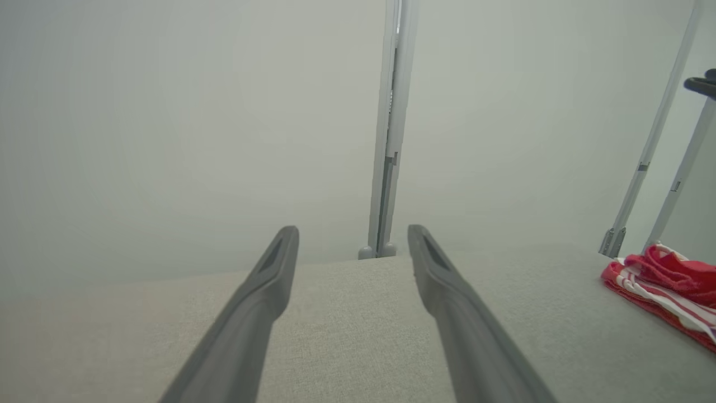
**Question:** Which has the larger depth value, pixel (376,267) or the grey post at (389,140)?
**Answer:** the grey post at (389,140)

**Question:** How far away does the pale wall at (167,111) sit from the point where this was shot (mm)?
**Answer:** 518 millimeters

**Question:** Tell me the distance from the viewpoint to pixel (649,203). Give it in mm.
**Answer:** 973 millimeters

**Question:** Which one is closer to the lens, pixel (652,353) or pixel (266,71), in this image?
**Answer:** pixel (652,353)

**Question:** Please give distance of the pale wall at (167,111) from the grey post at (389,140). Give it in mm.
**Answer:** 482 millimeters

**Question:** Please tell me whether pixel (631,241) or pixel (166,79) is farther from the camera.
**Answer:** pixel (631,241)

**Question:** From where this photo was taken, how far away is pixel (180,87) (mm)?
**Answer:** 511 millimeters

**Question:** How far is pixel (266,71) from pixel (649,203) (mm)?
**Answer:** 1361 millimeters

